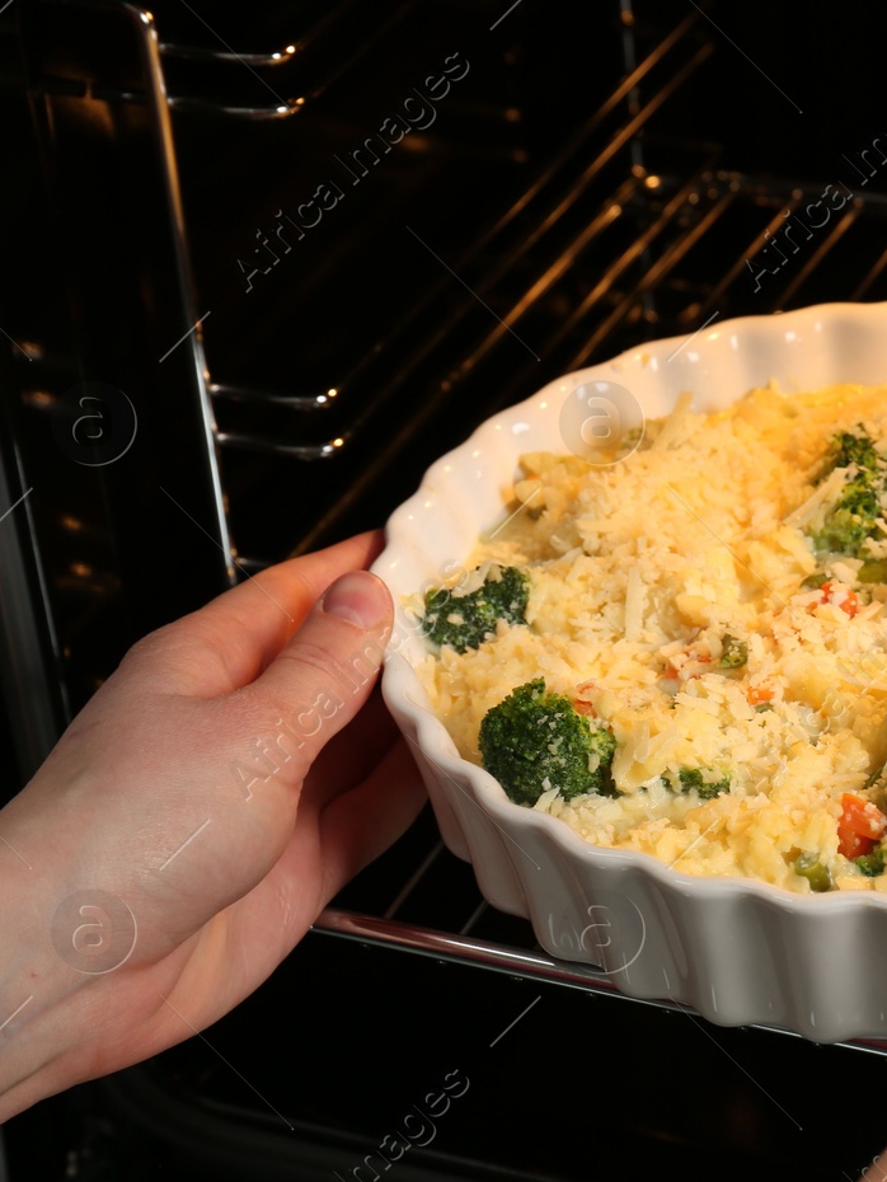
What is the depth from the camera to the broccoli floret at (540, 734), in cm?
110.5
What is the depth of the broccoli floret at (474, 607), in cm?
116.2
